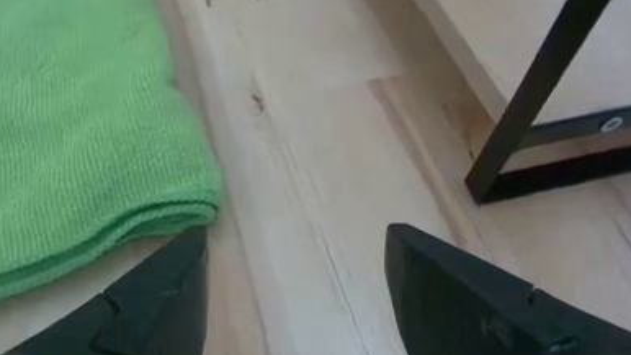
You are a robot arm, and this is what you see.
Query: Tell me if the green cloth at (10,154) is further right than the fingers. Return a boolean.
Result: False
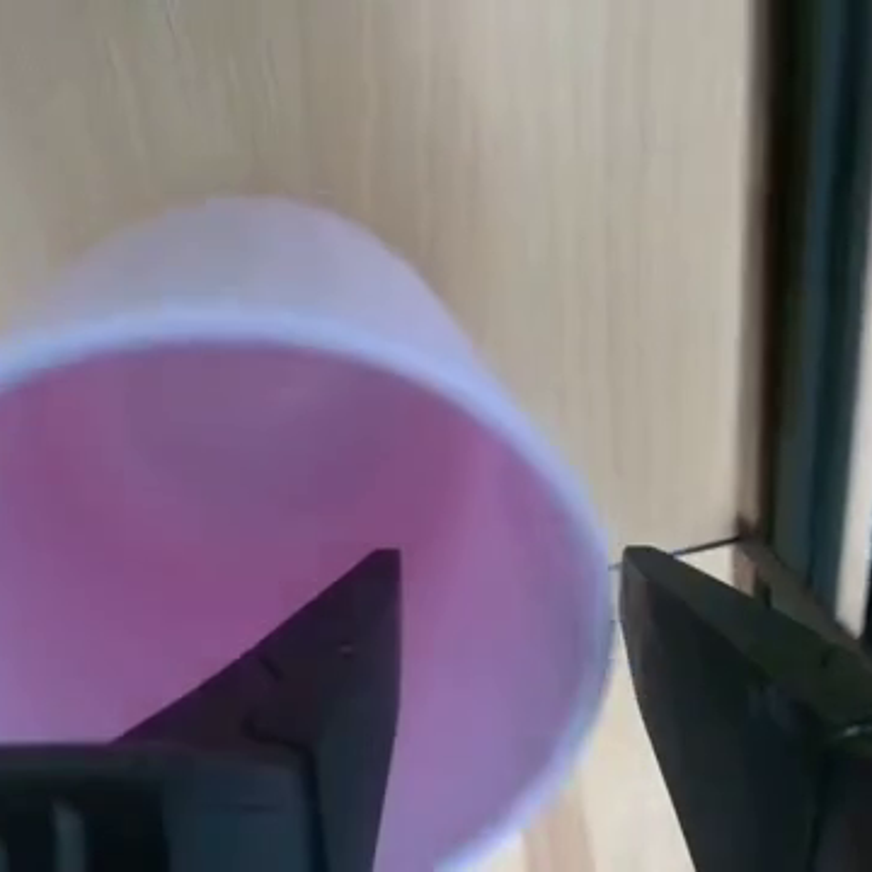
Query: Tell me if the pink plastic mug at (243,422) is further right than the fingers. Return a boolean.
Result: False
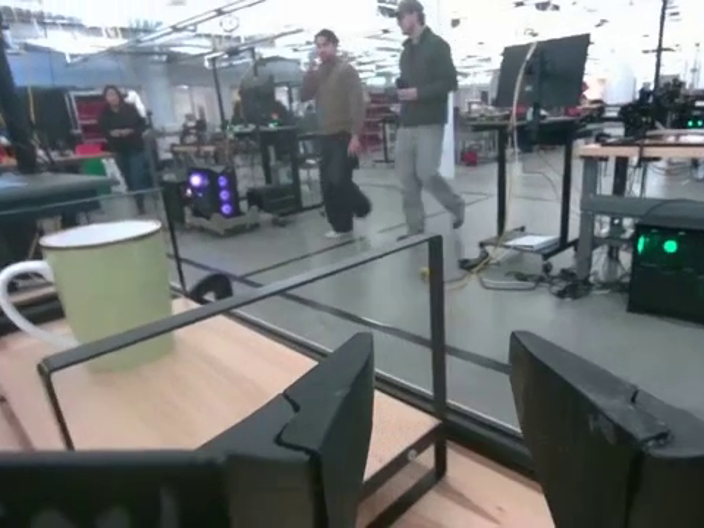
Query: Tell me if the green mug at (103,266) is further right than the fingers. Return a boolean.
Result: False
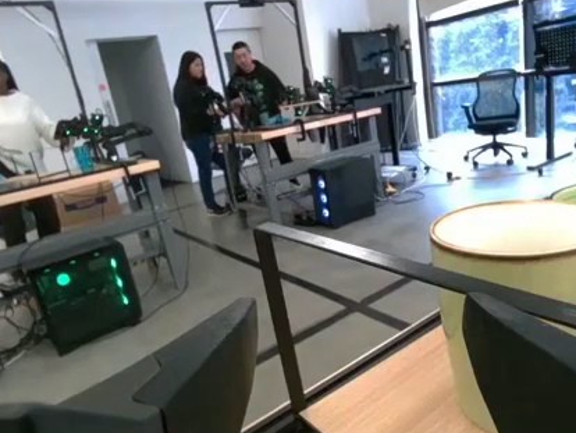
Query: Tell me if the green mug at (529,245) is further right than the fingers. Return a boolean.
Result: True
